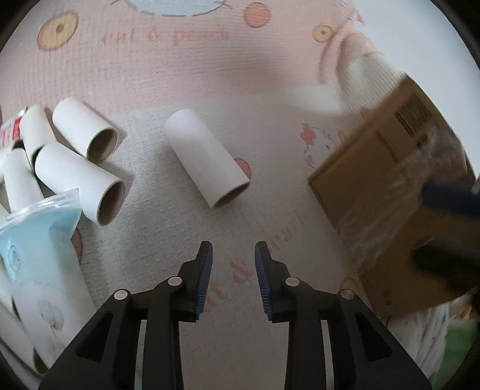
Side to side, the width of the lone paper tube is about 4.1 centimetres.
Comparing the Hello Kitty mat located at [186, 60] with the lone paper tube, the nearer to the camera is the lone paper tube.
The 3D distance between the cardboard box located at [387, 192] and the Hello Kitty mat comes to 33.0 centimetres.
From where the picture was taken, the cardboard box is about 14.2 centimetres away.
